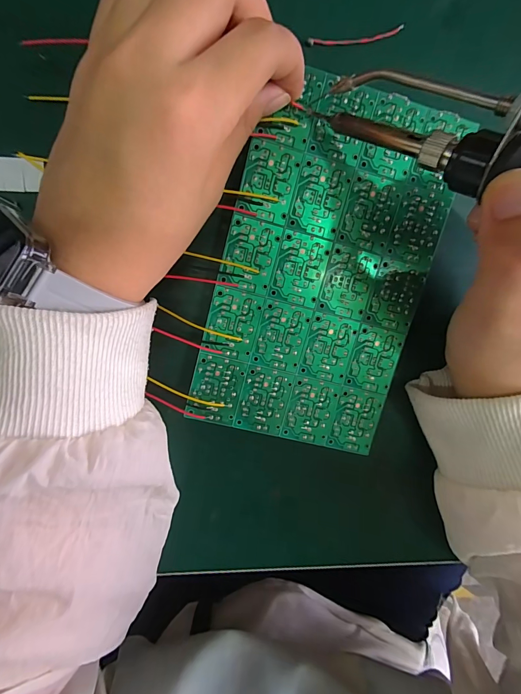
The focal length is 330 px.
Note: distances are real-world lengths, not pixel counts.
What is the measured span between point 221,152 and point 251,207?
3.3cm

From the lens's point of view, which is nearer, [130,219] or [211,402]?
[130,219]

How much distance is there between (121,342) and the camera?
0.136m

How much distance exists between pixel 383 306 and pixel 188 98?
0.415ft

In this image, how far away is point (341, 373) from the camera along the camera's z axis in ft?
0.582

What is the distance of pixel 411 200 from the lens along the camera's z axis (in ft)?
0.525

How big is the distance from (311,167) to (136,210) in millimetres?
89

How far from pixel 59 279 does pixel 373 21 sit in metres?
0.186

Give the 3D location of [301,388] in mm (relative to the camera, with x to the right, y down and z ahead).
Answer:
(22, 21, 177)

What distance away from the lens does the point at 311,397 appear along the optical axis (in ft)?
0.586

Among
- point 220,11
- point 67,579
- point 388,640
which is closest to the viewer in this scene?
point 220,11

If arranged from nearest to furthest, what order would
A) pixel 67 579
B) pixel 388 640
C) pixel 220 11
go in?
pixel 220 11, pixel 67 579, pixel 388 640

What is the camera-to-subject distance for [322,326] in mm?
172

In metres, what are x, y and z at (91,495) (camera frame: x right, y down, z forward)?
(-0.074, 0.064, 0.149)

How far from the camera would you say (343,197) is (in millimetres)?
158

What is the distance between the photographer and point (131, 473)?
0.142 m

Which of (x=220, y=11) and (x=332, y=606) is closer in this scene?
(x=220, y=11)

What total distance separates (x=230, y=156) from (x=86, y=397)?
11.4 centimetres

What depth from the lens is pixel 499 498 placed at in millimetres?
163

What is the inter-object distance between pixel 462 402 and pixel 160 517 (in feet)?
0.548

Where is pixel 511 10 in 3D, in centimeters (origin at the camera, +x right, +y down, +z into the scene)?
(12.4, -16.7, 15.6)

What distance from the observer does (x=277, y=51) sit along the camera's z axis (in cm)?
10.6

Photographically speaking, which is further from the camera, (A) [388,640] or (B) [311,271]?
(A) [388,640]
